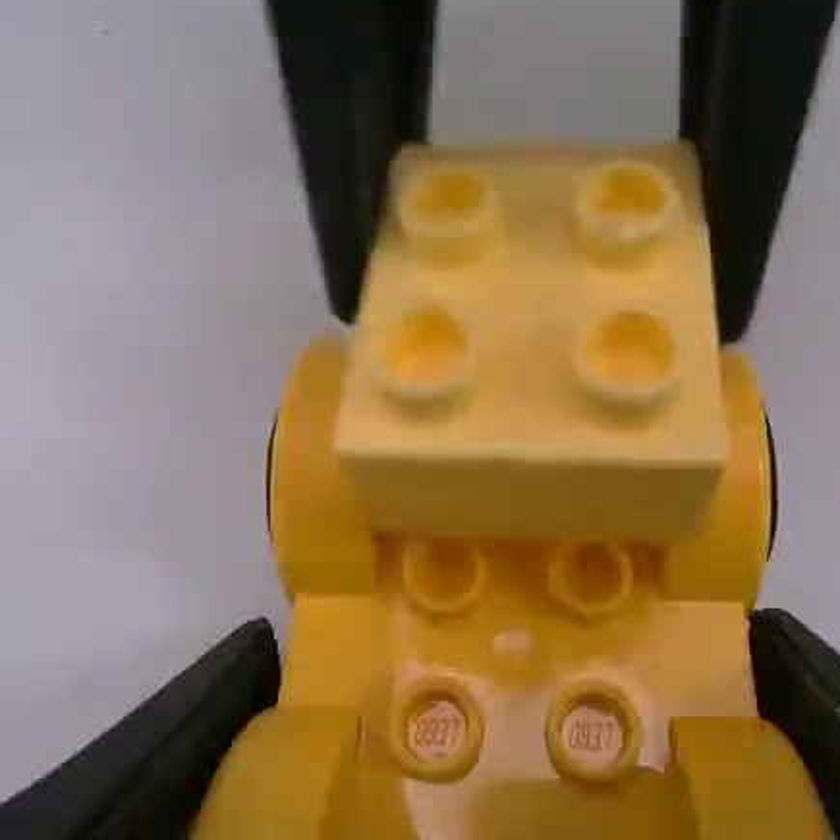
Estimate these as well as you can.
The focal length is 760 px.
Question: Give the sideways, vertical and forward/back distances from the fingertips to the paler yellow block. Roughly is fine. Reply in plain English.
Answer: 0 cm right, 5 cm up and 1 cm back from the fingertips.

